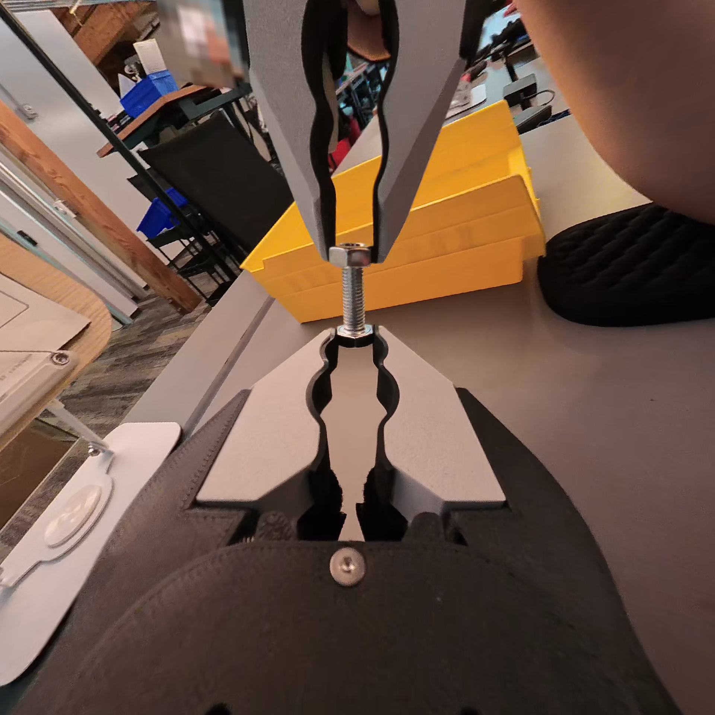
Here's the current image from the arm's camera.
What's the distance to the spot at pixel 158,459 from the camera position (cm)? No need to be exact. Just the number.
33
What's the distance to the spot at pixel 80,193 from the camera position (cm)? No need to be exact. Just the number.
219
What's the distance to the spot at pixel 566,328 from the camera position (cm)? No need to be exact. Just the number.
23
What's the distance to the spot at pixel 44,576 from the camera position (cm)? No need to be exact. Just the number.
28
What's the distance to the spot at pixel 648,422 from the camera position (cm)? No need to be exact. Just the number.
17
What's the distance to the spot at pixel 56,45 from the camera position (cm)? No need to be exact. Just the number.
373
